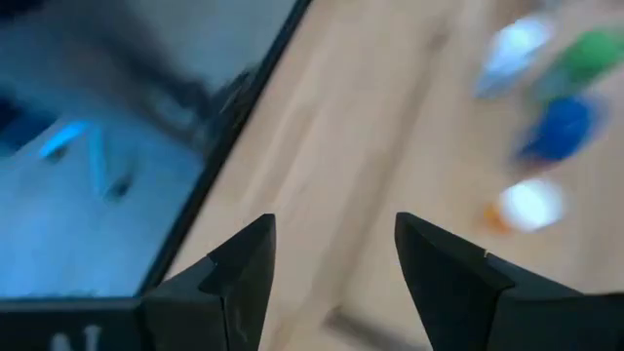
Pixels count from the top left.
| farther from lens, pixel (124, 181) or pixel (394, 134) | Pixel (124, 181). |
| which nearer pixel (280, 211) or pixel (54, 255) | Pixel (280, 211). |
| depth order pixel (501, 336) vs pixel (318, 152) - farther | Pixel (318, 152). |
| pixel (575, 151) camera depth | 12 in. |
